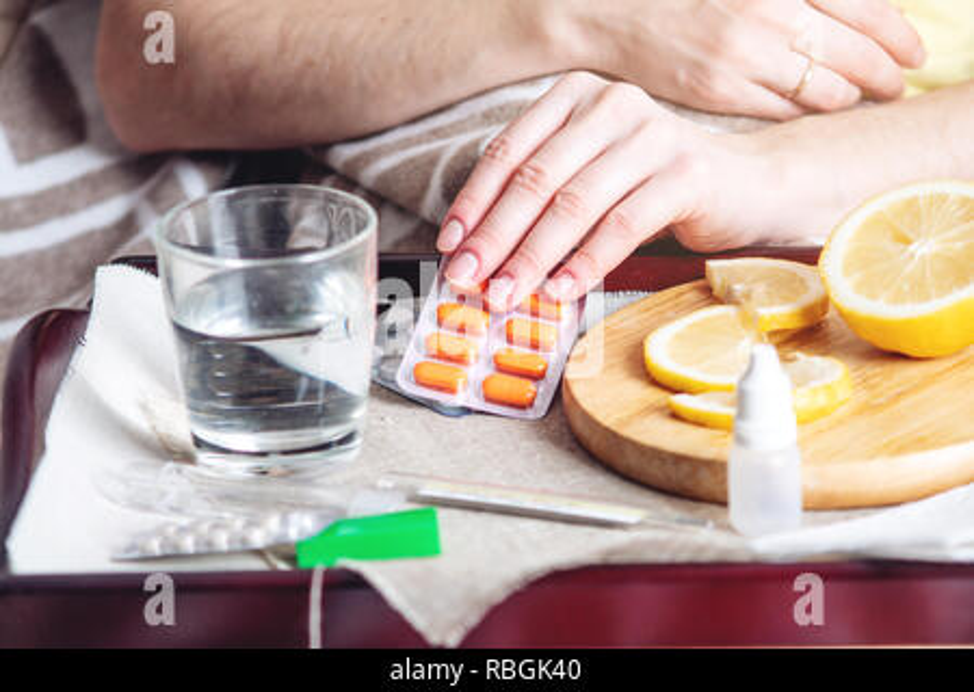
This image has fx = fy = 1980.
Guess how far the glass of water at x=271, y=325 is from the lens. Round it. 26 inches.
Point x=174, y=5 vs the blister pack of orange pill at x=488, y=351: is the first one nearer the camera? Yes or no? No.
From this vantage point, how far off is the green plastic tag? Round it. 24 inches.
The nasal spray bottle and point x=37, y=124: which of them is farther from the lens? Point x=37, y=124.
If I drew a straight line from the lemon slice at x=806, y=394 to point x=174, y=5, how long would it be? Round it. 16 inches.
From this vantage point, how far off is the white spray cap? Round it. 24 inches.
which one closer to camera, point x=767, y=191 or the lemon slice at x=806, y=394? The lemon slice at x=806, y=394.
